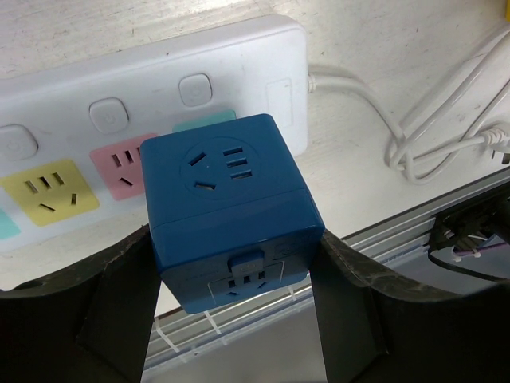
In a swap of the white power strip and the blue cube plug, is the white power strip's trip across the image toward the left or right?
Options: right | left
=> right
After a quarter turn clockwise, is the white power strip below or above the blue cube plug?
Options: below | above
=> above
